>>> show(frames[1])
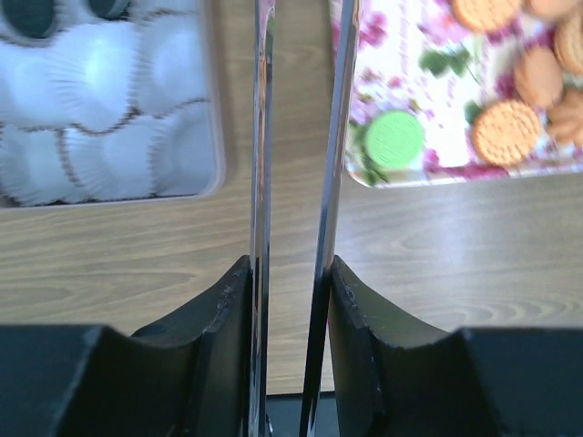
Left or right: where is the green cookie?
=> right
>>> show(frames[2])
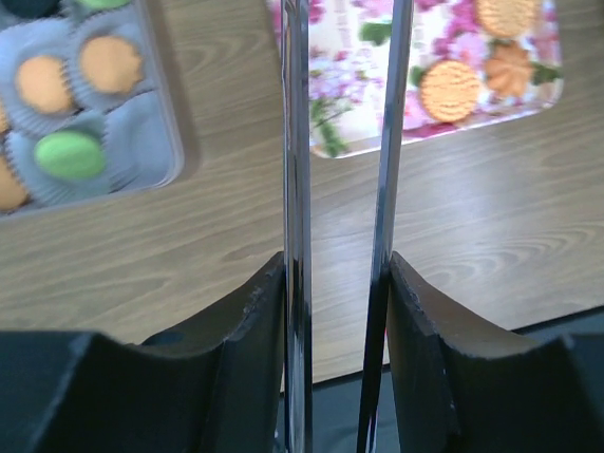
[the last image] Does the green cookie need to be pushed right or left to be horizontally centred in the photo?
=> right
